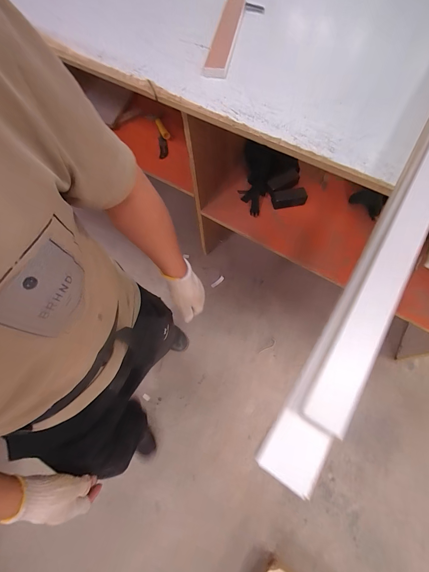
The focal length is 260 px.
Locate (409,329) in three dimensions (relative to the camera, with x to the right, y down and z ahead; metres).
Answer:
(0.786, 0.175, 1.063)

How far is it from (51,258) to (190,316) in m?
0.417

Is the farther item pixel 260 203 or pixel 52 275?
pixel 260 203

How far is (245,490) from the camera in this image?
3.102 ft

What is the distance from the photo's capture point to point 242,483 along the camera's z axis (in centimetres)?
95.5

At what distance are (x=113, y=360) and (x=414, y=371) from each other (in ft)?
3.828

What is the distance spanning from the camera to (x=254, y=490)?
944 mm

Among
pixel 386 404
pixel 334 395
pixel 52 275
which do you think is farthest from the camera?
pixel 386 404

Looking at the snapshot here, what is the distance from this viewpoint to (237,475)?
96.8 cm

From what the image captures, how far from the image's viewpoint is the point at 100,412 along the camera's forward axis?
1.767ft

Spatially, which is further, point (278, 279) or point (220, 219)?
point (278, 279)

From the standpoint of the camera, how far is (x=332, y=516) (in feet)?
2.995

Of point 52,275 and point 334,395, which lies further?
point 334,395

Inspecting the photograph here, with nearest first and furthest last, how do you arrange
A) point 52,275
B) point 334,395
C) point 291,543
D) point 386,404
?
point 52,275 < point 334,395 < point 291,543 < point 386,404

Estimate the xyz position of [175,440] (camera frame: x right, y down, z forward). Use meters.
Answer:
(-0.153, 0.605, 1.037)

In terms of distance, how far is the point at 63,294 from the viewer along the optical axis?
0.756 feet

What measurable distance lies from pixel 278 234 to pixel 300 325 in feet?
1.405

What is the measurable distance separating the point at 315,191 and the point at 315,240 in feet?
0.726

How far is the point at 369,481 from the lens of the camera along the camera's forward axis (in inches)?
36.93

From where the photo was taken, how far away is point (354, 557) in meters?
0.874

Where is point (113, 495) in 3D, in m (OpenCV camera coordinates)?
(-0.373, 0.772, 0.971)

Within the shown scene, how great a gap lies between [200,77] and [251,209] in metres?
0.511

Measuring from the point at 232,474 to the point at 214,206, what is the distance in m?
1.003
